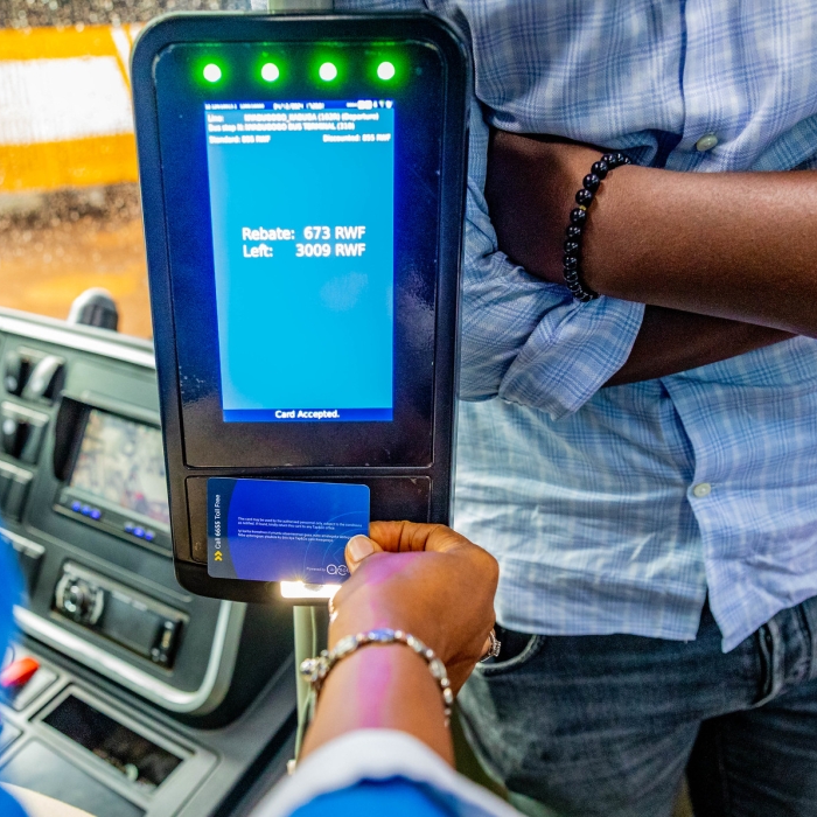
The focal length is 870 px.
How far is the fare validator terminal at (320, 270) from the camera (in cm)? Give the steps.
Edges: (269, 14), (280, 600)
Actual span ≈ 36.3 cm
Apparent span = √((280 - 269)² + (600 - 14)²) = 586 px
Depth = focal length × actual span / apparent span = 870 × 36.3 / 586 = 53.9 cm
